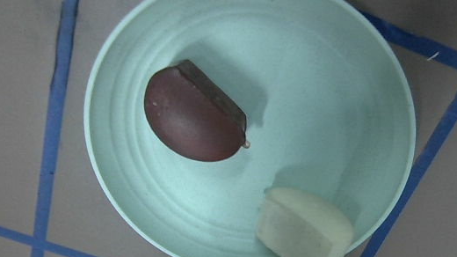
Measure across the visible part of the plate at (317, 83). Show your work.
Actual size ≈ 19.5 cm
Opposite edges: (100, 184), (397, 60)
Apparent size = √((397 - 100)² + (184 - 60)²) = 322 px
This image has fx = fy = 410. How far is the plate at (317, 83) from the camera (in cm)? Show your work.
Distance = focal length · actual size / apparent size = 410 · 19.5 / 322 = 24.8 cm
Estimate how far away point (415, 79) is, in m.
0.250
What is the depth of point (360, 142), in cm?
26.5
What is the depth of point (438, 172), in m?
0.277
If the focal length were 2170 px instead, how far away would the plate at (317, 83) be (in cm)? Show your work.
Distance = focal length · actual size / apparent size = 2170 · 19.5 / 322 = 131.4 cm
